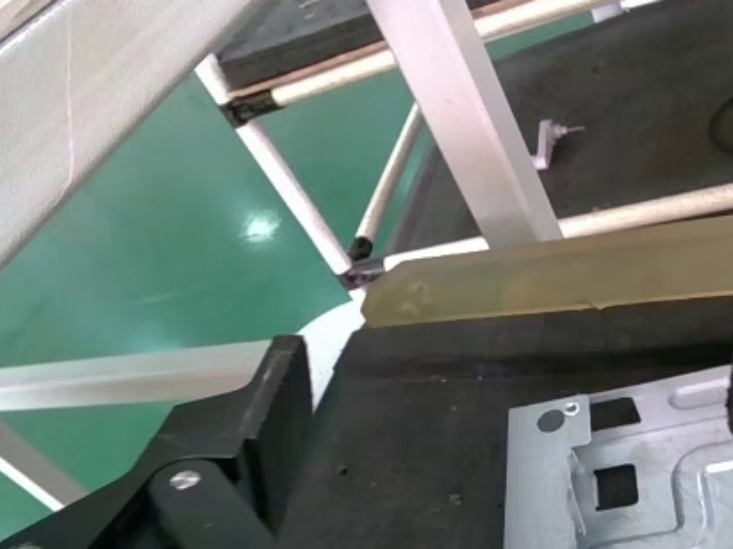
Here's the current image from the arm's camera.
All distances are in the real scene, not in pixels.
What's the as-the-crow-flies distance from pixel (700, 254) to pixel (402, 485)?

5.4 inches

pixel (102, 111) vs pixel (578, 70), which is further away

pixel (578, 70)

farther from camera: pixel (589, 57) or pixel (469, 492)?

pixel (589, 57)

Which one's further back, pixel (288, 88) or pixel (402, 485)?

pixel (288, 88)

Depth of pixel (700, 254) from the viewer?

10.9 inches

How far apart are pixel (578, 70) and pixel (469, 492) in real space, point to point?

43.9 inches

